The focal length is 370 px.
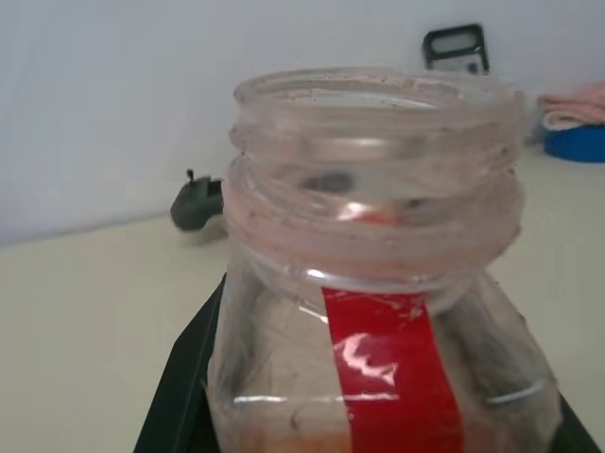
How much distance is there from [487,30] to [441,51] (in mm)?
76

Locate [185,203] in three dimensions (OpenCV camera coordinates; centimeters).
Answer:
(-12.7, -2.8, 40.6)

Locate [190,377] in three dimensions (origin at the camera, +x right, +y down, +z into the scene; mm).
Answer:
(-19, 25, 62)

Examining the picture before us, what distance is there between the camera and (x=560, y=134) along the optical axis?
1.656ft

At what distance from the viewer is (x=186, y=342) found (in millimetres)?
72

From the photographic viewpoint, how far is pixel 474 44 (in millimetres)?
498

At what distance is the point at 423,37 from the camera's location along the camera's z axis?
0.495 metres

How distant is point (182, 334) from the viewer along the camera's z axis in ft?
0.319

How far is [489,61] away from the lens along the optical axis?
20.42 inches

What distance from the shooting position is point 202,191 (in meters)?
0.426

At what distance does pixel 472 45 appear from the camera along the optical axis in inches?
19.58

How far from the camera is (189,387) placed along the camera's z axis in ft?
0.199

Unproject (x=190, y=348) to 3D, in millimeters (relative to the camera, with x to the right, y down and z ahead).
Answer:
(-20, 22, 67)
